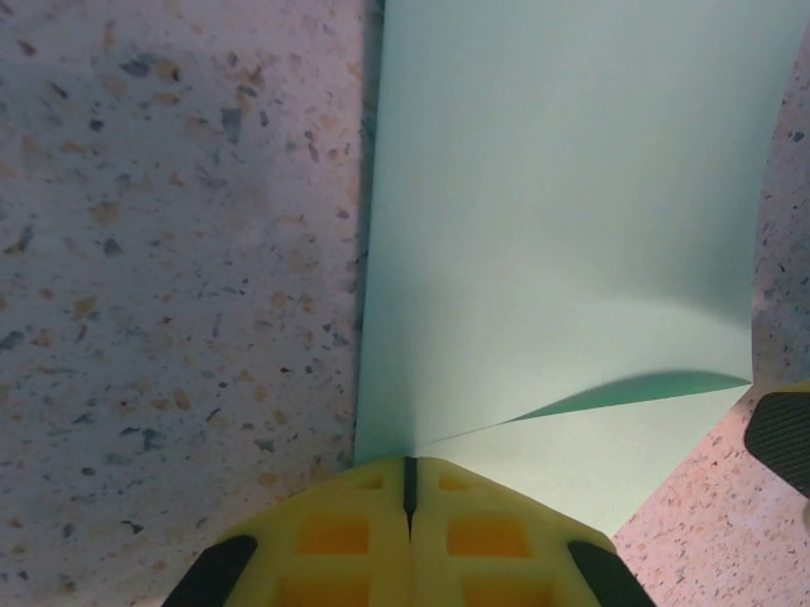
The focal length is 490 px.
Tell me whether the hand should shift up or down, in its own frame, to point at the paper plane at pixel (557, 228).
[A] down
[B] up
[B]
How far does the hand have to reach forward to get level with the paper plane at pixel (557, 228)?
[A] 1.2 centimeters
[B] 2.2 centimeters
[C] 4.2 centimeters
[B]
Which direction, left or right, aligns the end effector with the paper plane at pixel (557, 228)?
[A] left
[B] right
[B]
